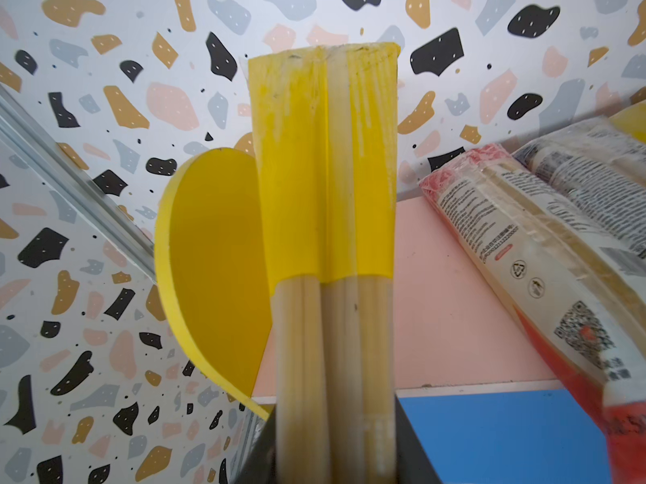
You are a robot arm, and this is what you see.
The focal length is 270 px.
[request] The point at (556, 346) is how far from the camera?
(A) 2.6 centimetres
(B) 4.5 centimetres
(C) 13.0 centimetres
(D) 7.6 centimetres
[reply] C
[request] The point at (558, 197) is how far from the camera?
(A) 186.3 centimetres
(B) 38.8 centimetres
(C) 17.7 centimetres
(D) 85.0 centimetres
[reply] C
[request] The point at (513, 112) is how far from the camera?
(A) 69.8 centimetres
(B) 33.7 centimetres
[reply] B
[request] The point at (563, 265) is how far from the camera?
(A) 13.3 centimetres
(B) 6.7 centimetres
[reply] A
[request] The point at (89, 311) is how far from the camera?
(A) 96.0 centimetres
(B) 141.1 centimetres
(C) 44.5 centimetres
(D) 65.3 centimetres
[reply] C
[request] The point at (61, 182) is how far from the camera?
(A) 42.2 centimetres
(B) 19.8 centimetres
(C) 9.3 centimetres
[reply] A
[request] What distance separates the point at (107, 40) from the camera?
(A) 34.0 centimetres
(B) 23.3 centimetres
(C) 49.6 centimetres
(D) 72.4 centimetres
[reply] A
